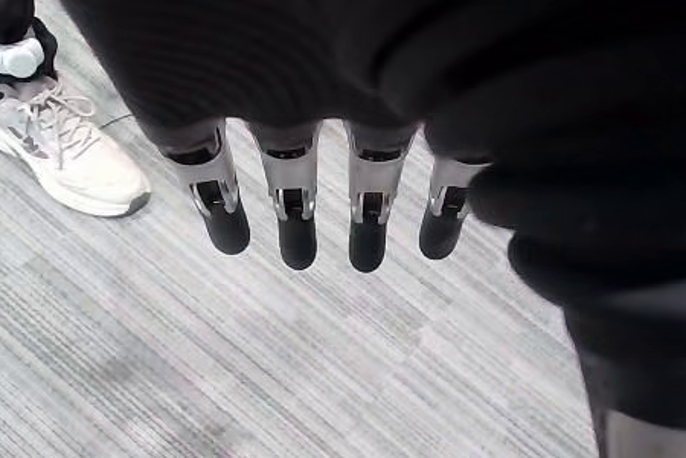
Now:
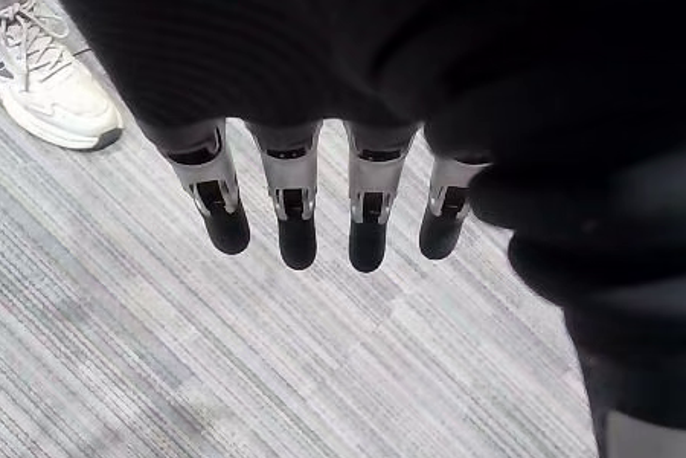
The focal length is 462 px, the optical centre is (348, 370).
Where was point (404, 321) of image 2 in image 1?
[433, 348]
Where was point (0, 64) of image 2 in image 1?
[35, 147]
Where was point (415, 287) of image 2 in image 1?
[441, 313]
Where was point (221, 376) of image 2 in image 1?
[261, 420]
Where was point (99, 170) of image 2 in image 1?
[132, 234]
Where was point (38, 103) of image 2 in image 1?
[72, 178]
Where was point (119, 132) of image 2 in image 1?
[147, 196]
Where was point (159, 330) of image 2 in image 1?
[199, 381]
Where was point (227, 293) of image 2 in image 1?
[260, 339]
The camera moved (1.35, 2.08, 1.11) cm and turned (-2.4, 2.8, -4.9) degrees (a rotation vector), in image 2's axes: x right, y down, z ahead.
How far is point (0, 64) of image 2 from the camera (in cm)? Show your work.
Match in image 1: (35, 147)
Lens distortion: small
Corrected for the turn = (35, 147) rotated by (2.4, -2.8, 4.9) degrees = (16, 86)
Disparity in y = 86 - 64 = 22 px
Pixels from centre = 86 - 370 = -284 px
Depth = (focal length * move down - pixels from centre * move ahead) / disparity = (462 * 2.08 - (-284) * 1.11) / 22 = (960.96 - (-315.24)) / 22 = 1276.2 / 22 = 58.0 cm
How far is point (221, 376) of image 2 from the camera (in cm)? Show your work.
Match in image 1: (261, 420)
Lens distortion: small
Corrected for the turn = (261, 420) rotated by (2.4, -2.8, 4.9) degrees = (235, 392)
Disparity in y = 392 - 376 = 16 px
Pixels from centre = 392 - 370 = 22 px
Depth = (focal length * move down - pixels from centre * move ahead) / disparity = (462 * 2.08 - 22 * 1.11) / 16 = (960.96 - 24.42) / 16 = 936.54 / 16 = 58.5 cm
